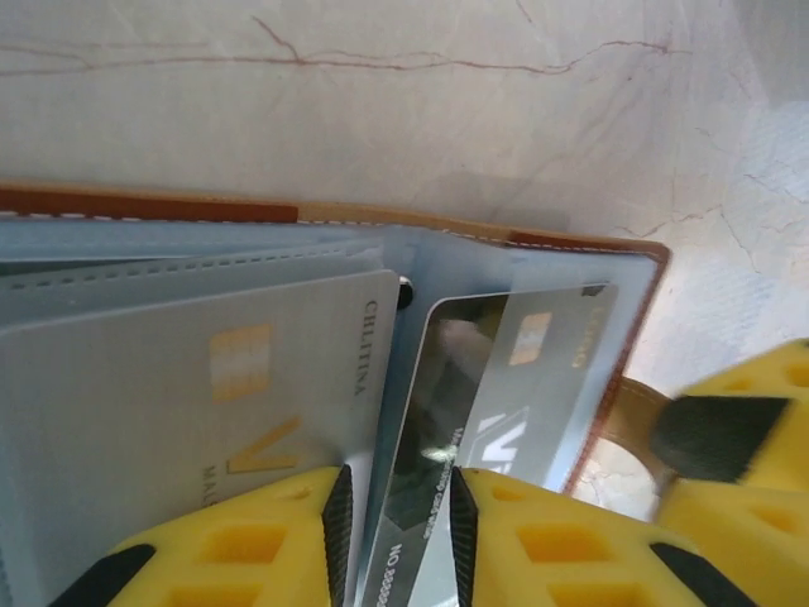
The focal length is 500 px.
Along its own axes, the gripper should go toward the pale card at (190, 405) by 28 millimeters to the left and 32 millimeters up.
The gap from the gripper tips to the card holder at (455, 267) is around 44 millimeters.
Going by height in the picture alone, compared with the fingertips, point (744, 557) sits lower.
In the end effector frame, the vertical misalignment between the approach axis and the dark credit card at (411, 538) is 17 millimeters down.
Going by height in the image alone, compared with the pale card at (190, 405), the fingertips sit lower.
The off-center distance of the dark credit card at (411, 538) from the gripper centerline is 2 millimeters to the right.
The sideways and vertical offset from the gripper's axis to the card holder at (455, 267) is 9 millimeters to the right and 42 millimeters up.
